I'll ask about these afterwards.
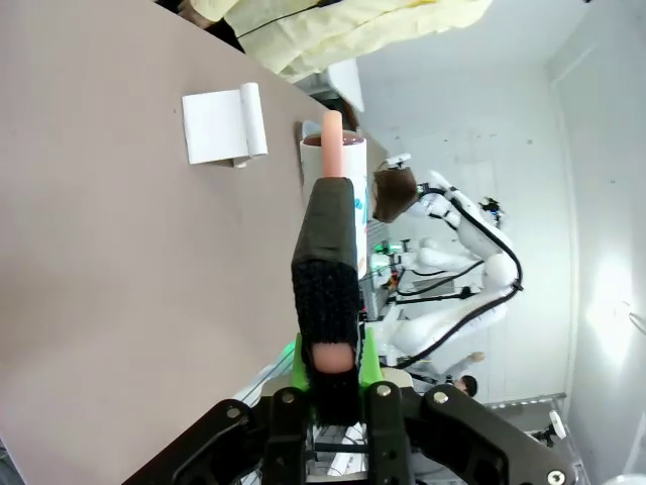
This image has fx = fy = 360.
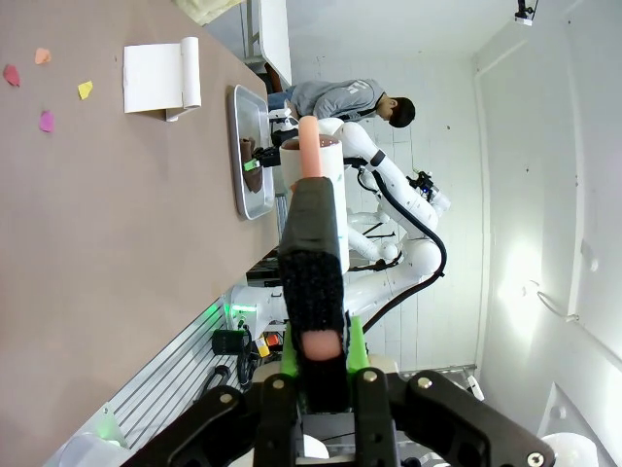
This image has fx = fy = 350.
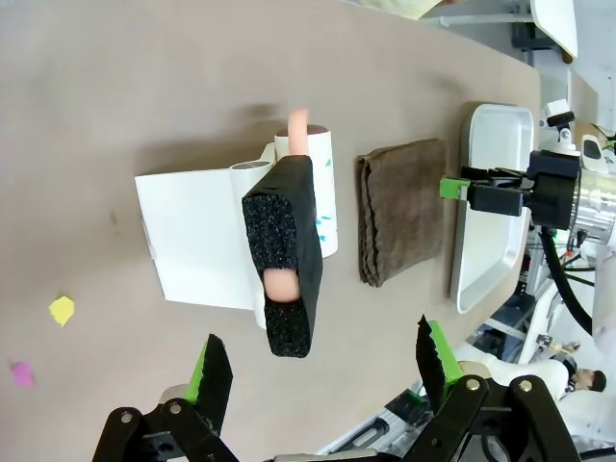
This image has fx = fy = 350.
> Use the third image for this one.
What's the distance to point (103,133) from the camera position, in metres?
Around 0.201 meters.
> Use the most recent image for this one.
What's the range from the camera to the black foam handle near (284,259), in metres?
Around 0.140 meters.
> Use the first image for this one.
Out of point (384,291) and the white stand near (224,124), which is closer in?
The white stand near (224,124).
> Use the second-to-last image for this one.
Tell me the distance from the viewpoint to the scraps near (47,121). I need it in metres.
Around 0.271 meters.
